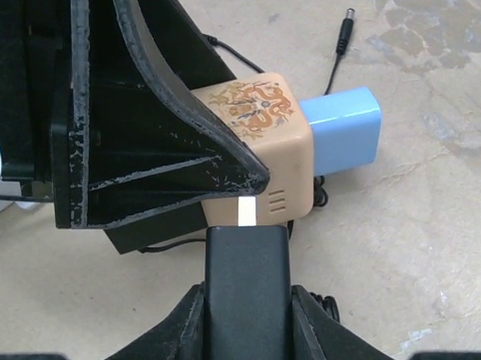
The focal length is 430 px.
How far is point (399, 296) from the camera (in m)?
0.243
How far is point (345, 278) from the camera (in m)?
0.249
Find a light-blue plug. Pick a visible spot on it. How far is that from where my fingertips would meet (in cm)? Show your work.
Where the fingertips would meet: at (250, 292), depth ≈ 14.8 cm
Light-blue plug: at (342, 114), depth ≈ 21.6 cm
Forward = object depth − fingertip depth = 21.6 − 14.8 = 6.8 cm
Right of the fingertips ≈ 4.5 cm
Down from the fingertips ≈ -7.7 cm
Distance = √(forward² + right² + down²) = √(6.8² + 4.5² + (-7.7)²) = 11.2 cm
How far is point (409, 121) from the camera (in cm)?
27.9
